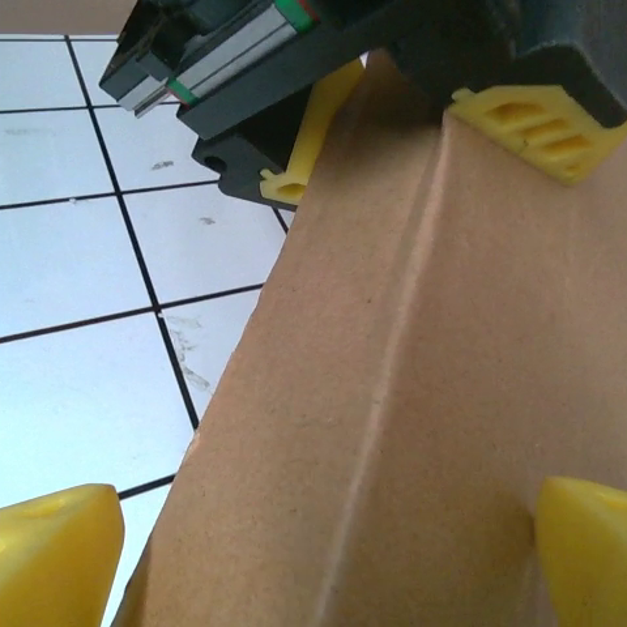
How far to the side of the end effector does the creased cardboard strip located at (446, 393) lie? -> Right: 2.0 centimetres.
